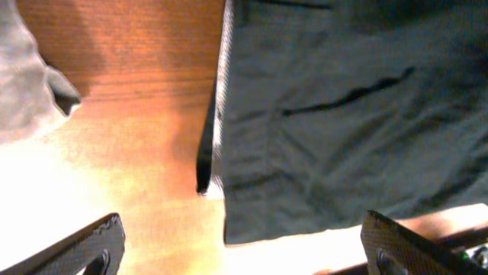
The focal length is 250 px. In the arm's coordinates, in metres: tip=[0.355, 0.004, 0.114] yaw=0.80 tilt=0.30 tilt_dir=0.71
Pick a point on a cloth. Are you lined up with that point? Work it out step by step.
Cloth: at (40, 98)
Spot straight below the gripper: (199, 108)
Offset right in the picture ~ -0.099 m
Offset up in the picture ~ 0.023 m
Picture right, in the arm's axes = (cos(yaw), sin(yaw)) = (cos(0.80), sin(0.80)) = (0.697, 0.717)
Picture up, in the arm's axes = (-sin(yaw), cos(yaw)) = (-0.717, 0.697)
Move = offset right * picture right + offset up * picture up = -0.099 * (0.697, 0.717) + 0.023 * (-0.717, 0.697) = (-0.085, -0.055) m
Goal = tip + move = (0.355, 0.004) + (-0.085, -0.055) = (0.270, -0.051) m
Distance to move = sqrt((-0.085)**2 + (-0.055)**2) = 0.101 m
Lined up (within 0.02 m)? 0.101 >= 0.02, so no
